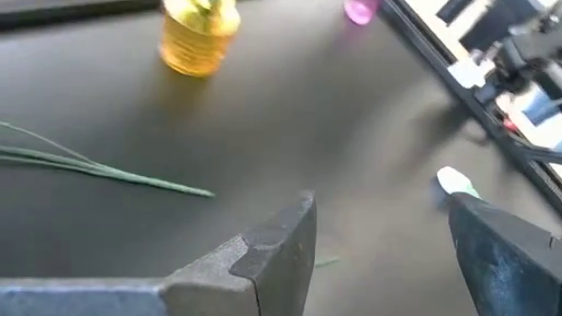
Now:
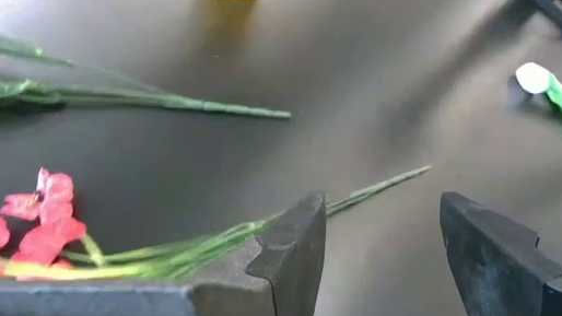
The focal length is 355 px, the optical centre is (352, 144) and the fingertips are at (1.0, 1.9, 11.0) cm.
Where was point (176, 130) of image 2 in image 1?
[94, 195]
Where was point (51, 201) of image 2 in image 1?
out of view
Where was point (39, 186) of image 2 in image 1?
out of view
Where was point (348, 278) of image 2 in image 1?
out of view
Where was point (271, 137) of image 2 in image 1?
[190, 211]
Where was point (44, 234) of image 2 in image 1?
out of view
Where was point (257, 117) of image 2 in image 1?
[180, 192]
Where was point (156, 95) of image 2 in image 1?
[80, 162]
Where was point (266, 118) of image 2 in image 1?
[189, 194]
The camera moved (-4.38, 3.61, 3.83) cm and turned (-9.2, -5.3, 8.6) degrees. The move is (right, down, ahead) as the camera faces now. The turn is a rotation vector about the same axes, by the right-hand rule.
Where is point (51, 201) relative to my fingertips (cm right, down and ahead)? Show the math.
Same point in image 1: out of view, so can't triangulate
Depth by eye ≈ 21.6 cm
Right of the camera ≈ -18.6 cm
Down from the camera ≈ 3.5 cm
Offset = (right, down, depth) - fingertips = (-18.6, 3.5, 21.6) - (1.0, 1.9, 11.0) = (-19.6, 1.6, 10.6) cm
Between the fingers? no
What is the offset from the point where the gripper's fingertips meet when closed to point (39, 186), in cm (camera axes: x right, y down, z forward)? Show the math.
Same point in image 1: out of view, so can't triangulate
Depth by eye ≈ 21.8 cm
Right of the camera ≈ -19.5 cm
Down from the camera ≈ 2.6 cm
Offset = (right, down, depth) - fingertips = (-19.5, 2.6, 21.8) - (1.0, 1.9, 11.0) = (-20.5, 0.7, 10.8) cm
Between the fingers? no
